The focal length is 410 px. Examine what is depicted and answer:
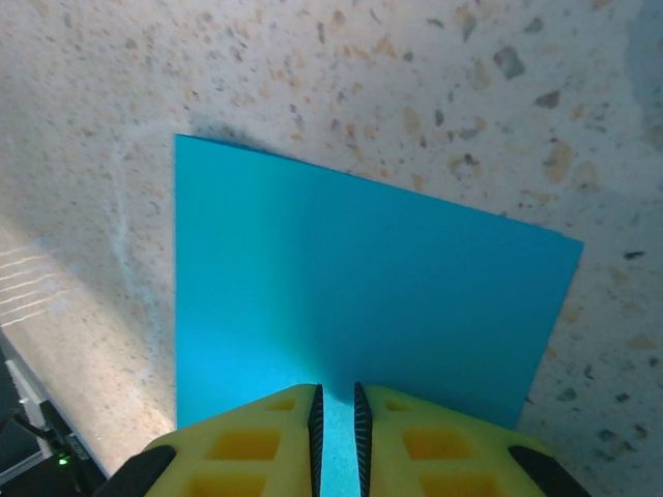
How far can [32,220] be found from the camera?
25.8 centimetres

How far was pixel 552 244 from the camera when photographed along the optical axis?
0.198ft

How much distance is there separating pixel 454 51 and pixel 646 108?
0.027 meters

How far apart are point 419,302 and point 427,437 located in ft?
0.078

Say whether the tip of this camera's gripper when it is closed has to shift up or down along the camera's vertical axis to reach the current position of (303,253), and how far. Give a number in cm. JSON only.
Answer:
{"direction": "up", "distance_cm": 3.4}

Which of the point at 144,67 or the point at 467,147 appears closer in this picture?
the point at 467,147

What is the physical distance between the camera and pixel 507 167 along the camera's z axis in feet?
0.202

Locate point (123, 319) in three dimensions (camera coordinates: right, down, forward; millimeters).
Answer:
(-105, 33, 202)

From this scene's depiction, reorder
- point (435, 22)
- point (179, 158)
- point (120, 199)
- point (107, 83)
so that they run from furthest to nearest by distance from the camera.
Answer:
point (120, 199) > point (107, 83) > point (179, 158) > point (435, 22)

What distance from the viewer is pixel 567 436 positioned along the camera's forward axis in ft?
0.226

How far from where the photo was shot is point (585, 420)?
0.066 metres

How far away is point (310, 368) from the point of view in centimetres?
10.4

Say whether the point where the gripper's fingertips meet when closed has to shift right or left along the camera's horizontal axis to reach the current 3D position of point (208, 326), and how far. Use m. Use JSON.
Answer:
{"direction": "left", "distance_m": 0.041}

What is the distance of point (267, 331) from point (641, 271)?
3.33 inches

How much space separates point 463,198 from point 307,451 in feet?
0.159

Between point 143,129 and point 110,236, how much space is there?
0.069 meters

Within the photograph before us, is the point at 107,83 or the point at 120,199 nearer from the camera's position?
the point at 107,83

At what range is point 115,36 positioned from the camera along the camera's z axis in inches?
4.86

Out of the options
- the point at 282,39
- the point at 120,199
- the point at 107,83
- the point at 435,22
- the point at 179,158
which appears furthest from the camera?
the point at 120,199

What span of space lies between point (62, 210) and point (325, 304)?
187mm

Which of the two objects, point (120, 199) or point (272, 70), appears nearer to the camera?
point (272, 70)

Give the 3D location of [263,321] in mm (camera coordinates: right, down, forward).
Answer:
(-19, 19, 111)

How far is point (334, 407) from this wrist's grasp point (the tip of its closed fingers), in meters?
0.012

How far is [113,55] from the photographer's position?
127 millimetres

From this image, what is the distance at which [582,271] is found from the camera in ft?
0.195

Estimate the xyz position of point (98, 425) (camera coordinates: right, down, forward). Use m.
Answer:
(-0.193, 0.142, 0.330)

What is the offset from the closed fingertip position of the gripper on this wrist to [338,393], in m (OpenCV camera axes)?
(0.000, 0.000, 0.007)
